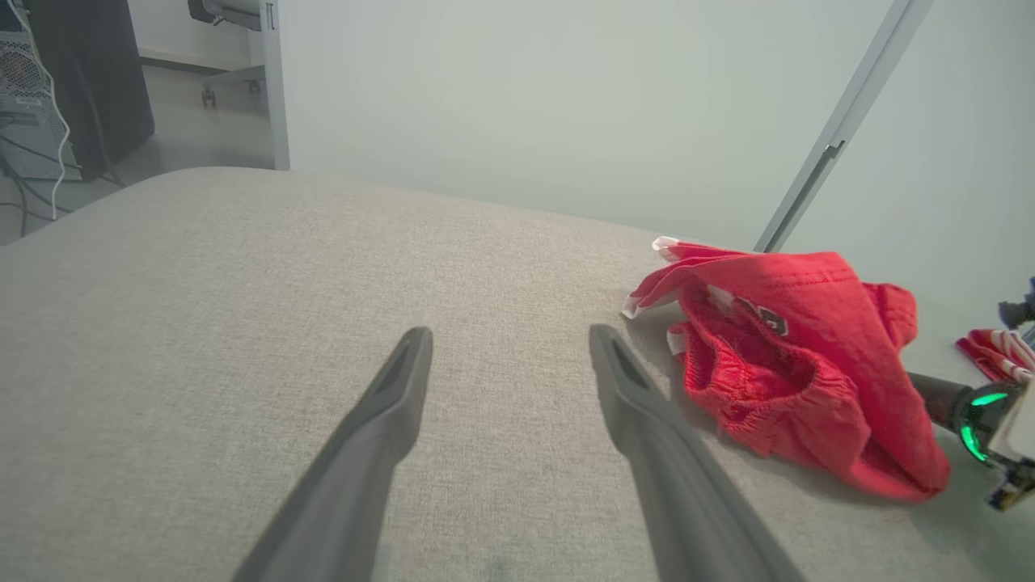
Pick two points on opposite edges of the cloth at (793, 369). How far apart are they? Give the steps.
Physical size ≈ 12.1 cm
Edges: (764, 454), (835, 253)
Size in the image = √((835 − 764)² + (454 − 253)²) = 213 px
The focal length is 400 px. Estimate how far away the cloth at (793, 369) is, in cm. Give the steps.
Distance from the camera = focal length × physical size / size in the image = 400 × 12.1 / 213 = 22.7 cm
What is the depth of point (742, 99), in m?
0.687
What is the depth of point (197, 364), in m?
0.199
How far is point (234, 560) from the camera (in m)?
0.140
